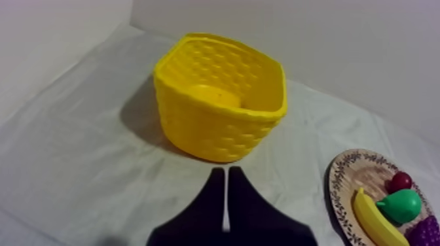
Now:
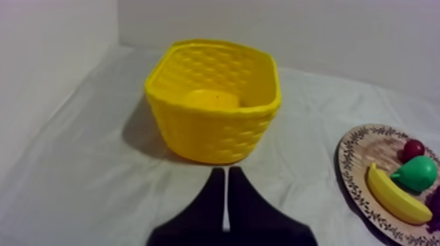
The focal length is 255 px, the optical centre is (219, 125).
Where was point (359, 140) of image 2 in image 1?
[350, 163]
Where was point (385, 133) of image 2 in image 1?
[376, 161]
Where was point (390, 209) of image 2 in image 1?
[371, 235]
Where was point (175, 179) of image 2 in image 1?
[166, 169]
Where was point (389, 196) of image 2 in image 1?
[372, 222]
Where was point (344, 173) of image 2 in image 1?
[332, 192]
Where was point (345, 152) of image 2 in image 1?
[336, 172]
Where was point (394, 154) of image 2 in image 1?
[382, 183]
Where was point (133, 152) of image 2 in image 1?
[129, 134]
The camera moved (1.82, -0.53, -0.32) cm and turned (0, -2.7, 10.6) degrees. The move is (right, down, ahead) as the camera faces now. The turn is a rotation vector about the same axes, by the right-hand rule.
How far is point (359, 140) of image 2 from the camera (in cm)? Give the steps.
Same point in image 1: (350, 163)
Lens distortion: too large to triangulate
Estimated depth: about 45.8 cm
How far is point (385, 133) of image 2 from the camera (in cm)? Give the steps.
Same point in image 1: (376, 161)
Lens distortion: too large to triangulate
Estimated depth: about 48.5 cm
